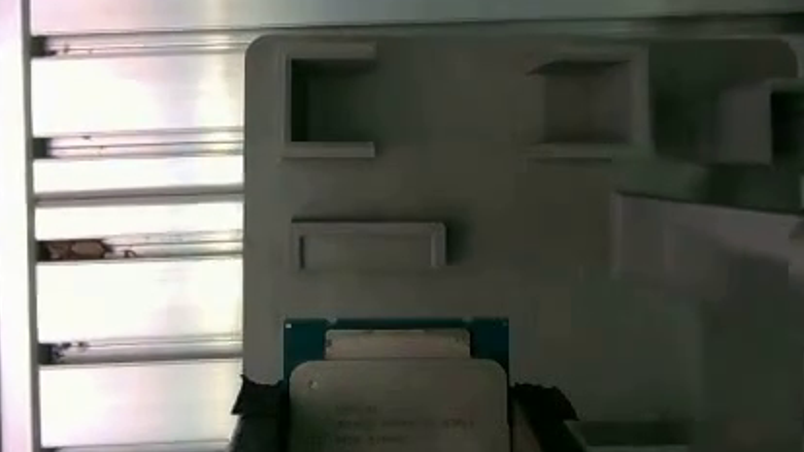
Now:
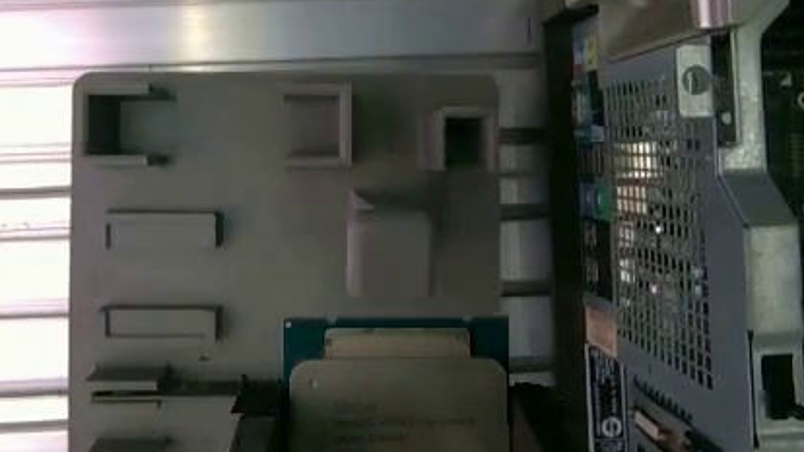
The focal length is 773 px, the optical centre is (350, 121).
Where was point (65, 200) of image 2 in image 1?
[228, 205]
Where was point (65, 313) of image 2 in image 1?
[227, 351]
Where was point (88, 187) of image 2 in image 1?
[267, 184]
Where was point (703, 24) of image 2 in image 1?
out of view
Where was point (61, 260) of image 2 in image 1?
[222, 283]
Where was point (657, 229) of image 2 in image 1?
out of view
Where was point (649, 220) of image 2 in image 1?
out of view
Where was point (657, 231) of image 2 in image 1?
out of view
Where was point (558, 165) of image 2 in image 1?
out of view
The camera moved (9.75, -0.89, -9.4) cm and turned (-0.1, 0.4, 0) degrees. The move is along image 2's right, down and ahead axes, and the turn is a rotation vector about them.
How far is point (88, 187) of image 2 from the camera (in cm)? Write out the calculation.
Same point in image 1: (267, 184)
Lens distortion: small
With the camera's turn undone = (267, 184) rotated by (0.1, -0.4, 0) degrees = (262, 183)
Disparity in x = 262 - 88 = 174 px
Pixels from centre = 262 - 350 = -88 px
Depth = (focal length · move right - pixels from centre · move ahead) / disparity = (773 · 9.75 - (-88) · (-9.4)) / 174 = (7536.75 - 827.2) / 174 = 6709.55 / 174 = 38.6 cm
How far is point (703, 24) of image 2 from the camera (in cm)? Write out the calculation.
Same point in image 1: out of view, so can't triangulate
Estimated depth ≈ 24.6 cm
